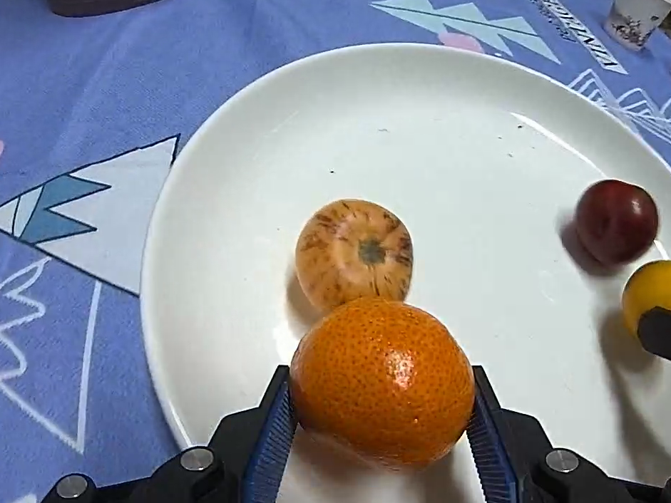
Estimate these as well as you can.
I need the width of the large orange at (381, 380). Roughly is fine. 0.04 meters
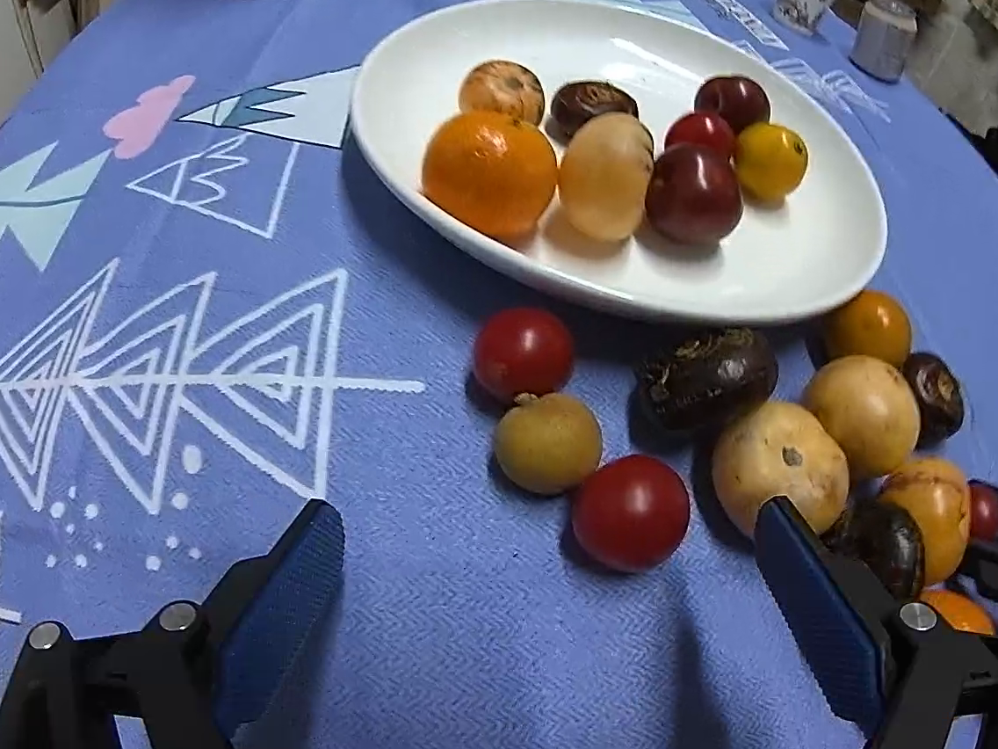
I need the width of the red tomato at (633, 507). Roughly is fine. 0.03 meters
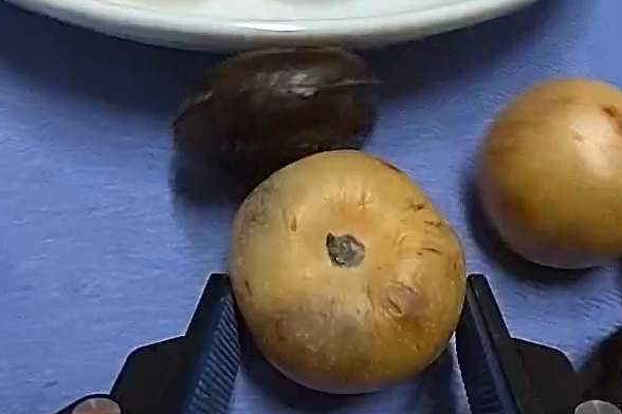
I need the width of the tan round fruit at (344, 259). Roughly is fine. 0.04 meters
